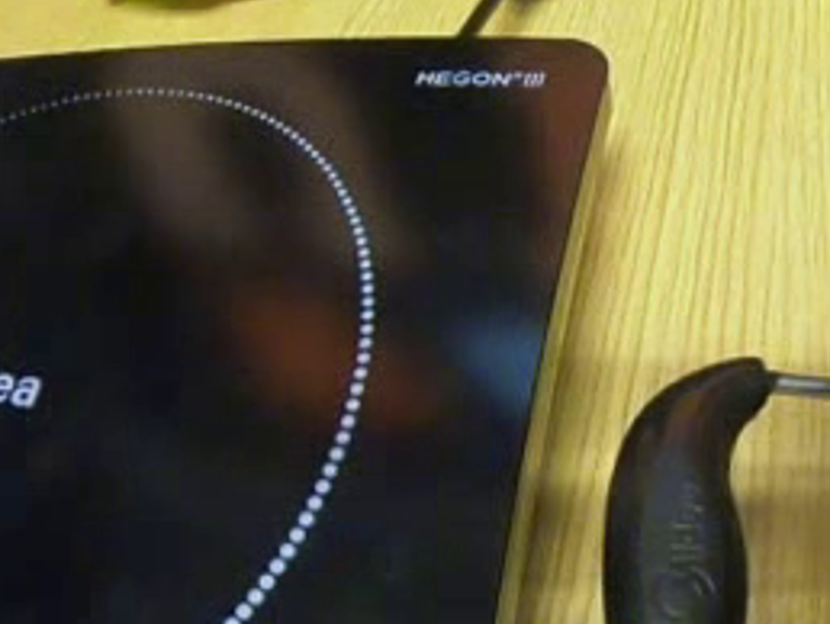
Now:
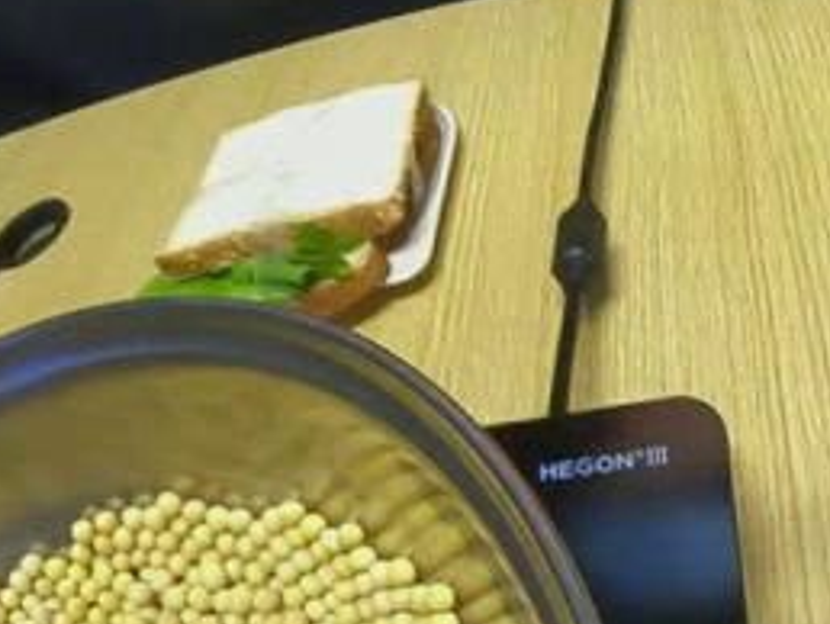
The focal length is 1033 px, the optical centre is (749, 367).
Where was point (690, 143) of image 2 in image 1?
out of view
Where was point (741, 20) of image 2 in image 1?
out of view
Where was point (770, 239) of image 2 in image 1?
out of view
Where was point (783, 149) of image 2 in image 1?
out of view
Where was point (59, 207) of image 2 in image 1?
out of view
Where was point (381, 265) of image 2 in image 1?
out of view
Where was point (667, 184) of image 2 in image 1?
out of view
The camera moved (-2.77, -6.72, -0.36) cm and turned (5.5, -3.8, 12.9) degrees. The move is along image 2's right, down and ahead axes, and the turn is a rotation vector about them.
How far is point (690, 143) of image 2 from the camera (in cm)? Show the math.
Match in image 1: out of view, so can't triangulate
Depth ≈ 41.4 cm
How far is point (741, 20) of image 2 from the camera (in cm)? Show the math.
Match in image 1: out of view, so can't triangulate
Depth ≈ 47.8 cm
